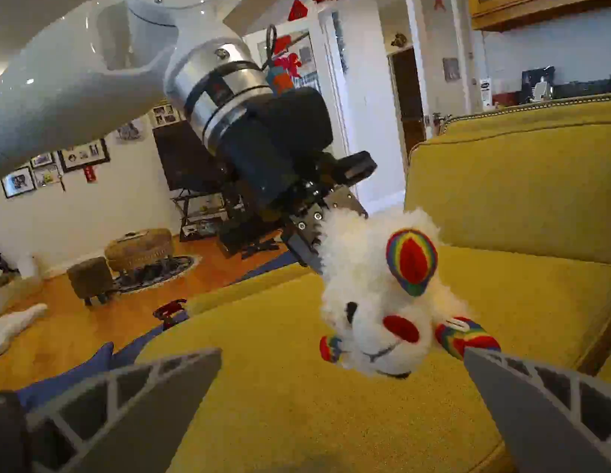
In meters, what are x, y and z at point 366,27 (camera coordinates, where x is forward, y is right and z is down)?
(3.351, 0.551, -2.002)

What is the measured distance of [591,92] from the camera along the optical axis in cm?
160.2

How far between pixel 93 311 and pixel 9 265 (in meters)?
2.240

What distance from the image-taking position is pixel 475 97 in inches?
83.93

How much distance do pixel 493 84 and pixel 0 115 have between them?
2.195 m

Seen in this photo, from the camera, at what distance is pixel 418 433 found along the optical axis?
30.5 cm

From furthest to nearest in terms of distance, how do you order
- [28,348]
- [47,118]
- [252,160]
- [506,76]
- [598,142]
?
[28,348] > [506,76] > [598,142] > [47,118] > [252,160]

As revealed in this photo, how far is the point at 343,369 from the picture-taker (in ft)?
1.333

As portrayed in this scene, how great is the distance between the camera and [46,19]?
339.9 cm

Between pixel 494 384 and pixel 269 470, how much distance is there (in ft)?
0.934

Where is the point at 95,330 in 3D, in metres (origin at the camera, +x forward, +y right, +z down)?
(2.568, -1.520, 0.665)

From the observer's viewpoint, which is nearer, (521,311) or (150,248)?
(521,311)

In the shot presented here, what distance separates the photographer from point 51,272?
4438mm

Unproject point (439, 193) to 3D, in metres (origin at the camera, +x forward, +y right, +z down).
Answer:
(0.876, 0.329, -0.110)

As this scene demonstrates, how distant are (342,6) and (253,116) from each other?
3661 millimetres

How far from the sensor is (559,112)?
76.9cm

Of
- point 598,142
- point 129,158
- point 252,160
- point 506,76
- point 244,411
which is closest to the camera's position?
point 252,160

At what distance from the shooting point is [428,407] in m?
0.328

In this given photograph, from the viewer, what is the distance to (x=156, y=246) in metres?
3.424

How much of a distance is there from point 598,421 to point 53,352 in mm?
2998

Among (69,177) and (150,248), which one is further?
(69,177)

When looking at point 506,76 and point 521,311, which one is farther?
point 506,76

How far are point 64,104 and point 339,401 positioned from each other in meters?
0.376
